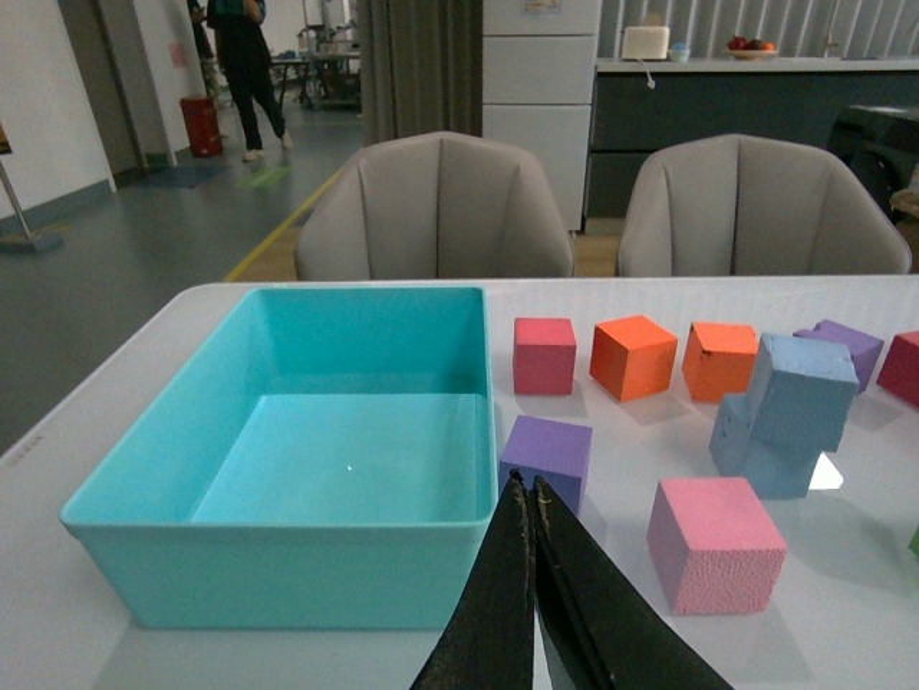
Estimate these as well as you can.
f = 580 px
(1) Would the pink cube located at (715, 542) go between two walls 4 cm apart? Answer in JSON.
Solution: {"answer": false}
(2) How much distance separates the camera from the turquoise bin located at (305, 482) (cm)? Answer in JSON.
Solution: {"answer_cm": 48.0}
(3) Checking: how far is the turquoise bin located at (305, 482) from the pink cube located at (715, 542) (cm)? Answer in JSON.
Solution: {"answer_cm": 31.5}
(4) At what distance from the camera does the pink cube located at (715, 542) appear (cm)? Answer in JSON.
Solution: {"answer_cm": 33.7}
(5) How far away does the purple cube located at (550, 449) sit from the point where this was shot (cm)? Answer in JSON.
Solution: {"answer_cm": 41.3}
